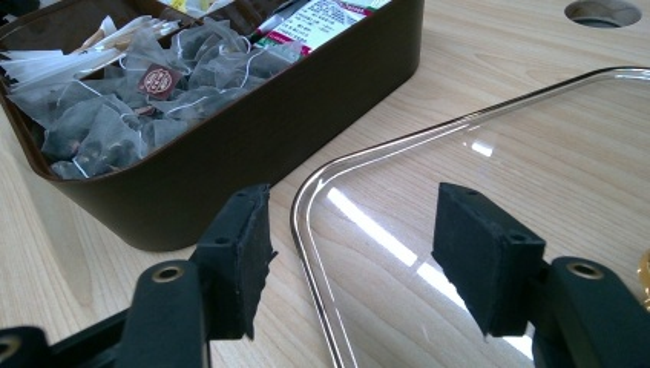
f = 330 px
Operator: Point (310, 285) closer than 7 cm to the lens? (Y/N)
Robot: N
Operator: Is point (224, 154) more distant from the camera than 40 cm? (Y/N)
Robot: N
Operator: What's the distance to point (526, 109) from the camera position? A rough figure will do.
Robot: roughly 21 cm
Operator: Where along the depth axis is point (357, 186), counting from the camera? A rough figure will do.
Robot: roughly 19 cm
